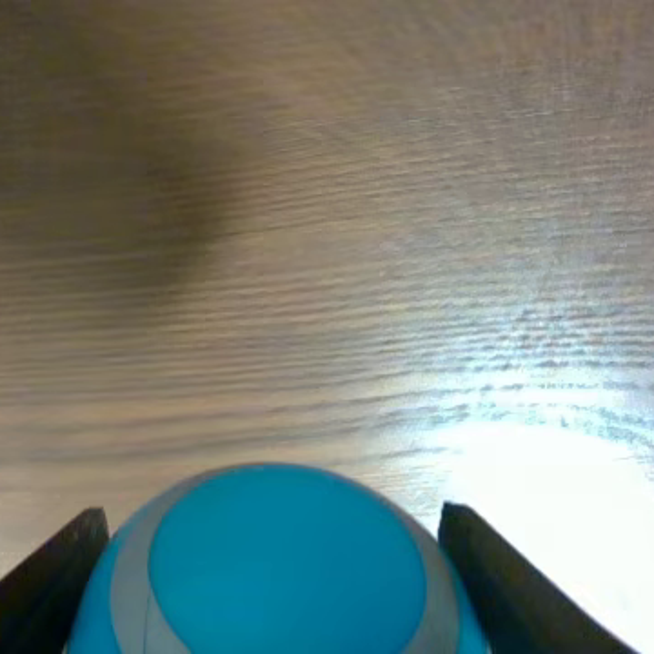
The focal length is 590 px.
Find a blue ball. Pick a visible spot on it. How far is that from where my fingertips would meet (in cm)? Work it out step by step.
Where the fingertips would meet: pixel (256, 541), depth ≈ 9.5 cm
Blue ball: pixel (269, 560), depth ≈ 6.7 cm
Forward = object depth - fingertip depth = 6.7 - 9.5 = -2.8 cm
Right of the fingertips ≈ 0.2 cm
Down from the fingertips ≈ -0.8 cm
Distance = √(forward² + right² + down²) = √((-2.8)² + 0.2² + (-0.8)²) = 2.9 cm
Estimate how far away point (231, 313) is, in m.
0.149
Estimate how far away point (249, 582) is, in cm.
6.5
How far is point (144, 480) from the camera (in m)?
0.167
